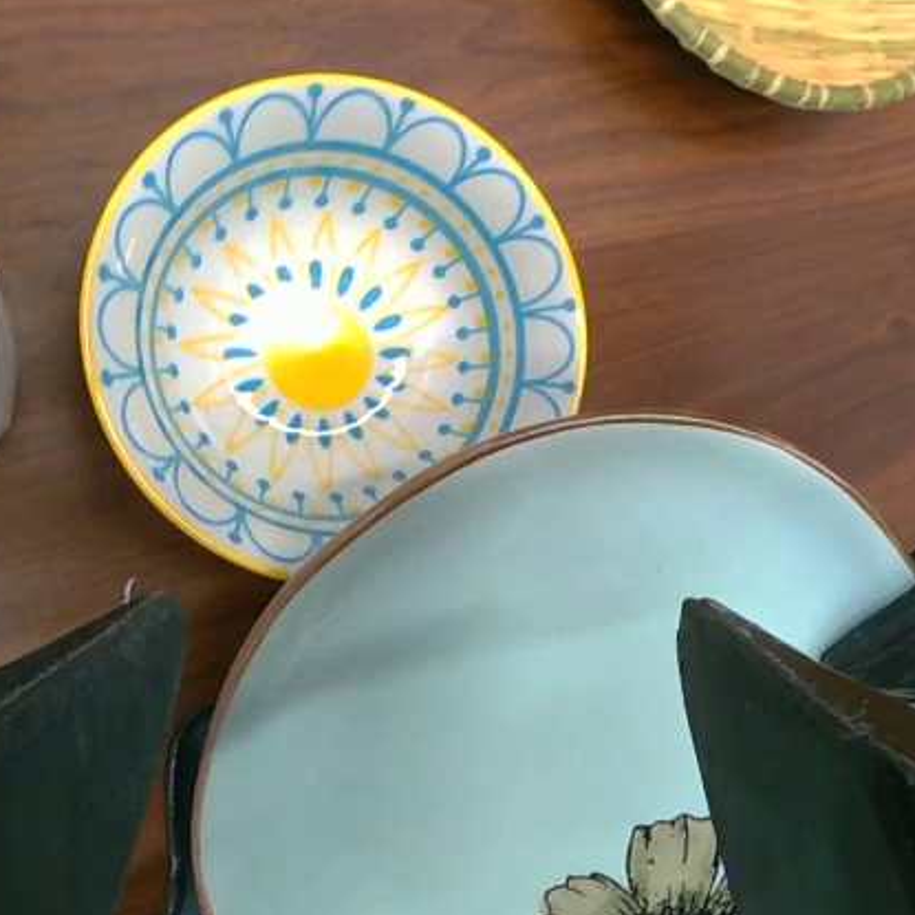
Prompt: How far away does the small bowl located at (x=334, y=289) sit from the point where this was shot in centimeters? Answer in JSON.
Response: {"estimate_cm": 24.1}

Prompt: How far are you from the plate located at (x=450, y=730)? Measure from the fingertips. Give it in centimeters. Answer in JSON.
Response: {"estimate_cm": 6.7}

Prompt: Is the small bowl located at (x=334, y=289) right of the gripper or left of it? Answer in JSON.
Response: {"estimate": "left"}

